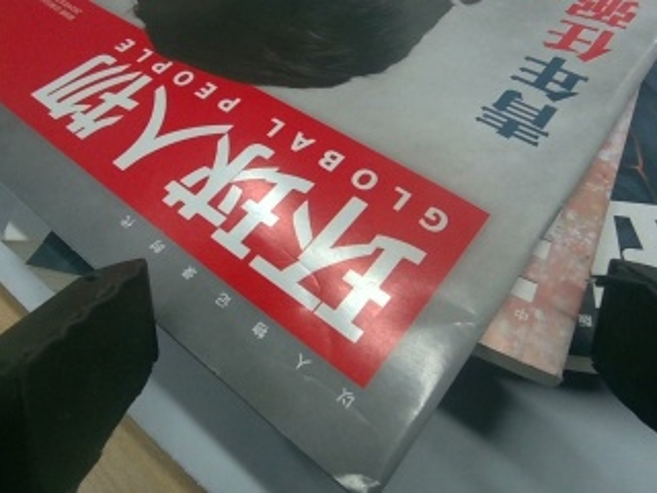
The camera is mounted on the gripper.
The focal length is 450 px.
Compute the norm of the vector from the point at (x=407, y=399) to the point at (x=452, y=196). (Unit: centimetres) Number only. 4.8
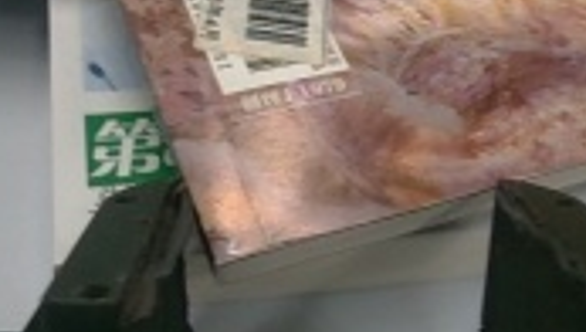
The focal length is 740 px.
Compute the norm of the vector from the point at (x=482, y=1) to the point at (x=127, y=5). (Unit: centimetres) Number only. 5.8
